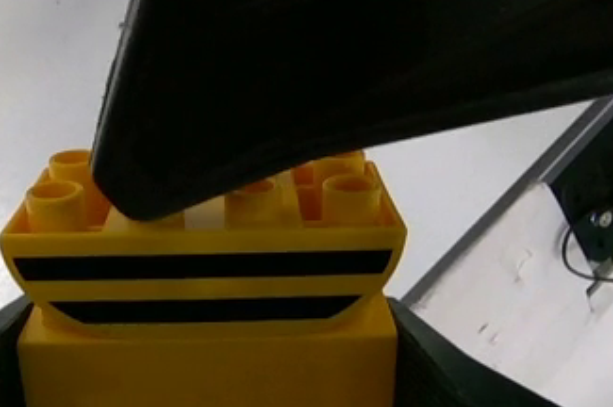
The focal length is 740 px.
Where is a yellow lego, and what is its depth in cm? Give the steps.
Location: (231, 315)
Edge pixels: (25, 291), (381, 291)
Apparent span = 381 - 25 = 356 px
Real span ≈ 5.5 cm
Depth = focal length · real span / apparent span = 740 · 5.5 / 356 = 11.4 cm
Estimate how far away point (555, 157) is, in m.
0.440
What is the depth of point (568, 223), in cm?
45.1
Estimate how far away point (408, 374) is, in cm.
11.7
